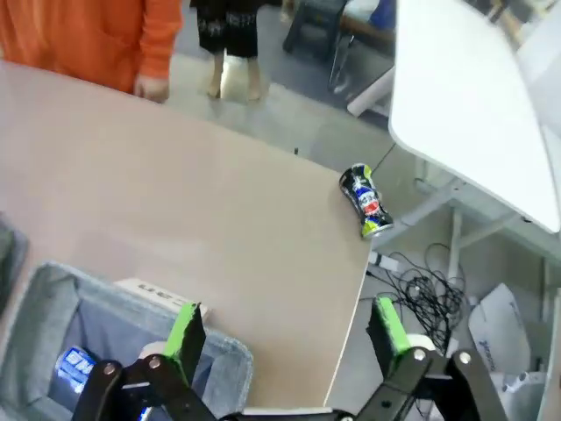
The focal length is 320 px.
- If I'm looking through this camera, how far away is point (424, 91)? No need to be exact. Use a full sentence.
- From the look of it, point (424, 91) is 69 cm from the camera.
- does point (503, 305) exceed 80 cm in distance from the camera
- Yes
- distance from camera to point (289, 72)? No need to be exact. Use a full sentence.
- The range from the camera to point (289, 72) is 179 cm.
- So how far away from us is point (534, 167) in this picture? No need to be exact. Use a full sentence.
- From the viewpoint of this photo, point (534, 167) is 71 cm away.
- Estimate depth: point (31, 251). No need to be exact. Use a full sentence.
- Point (31, 251) is at a depth of 37 cm.
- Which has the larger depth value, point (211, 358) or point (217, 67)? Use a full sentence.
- As for point (211, 358) and point (217, 67), the farther away is point (217, 67).
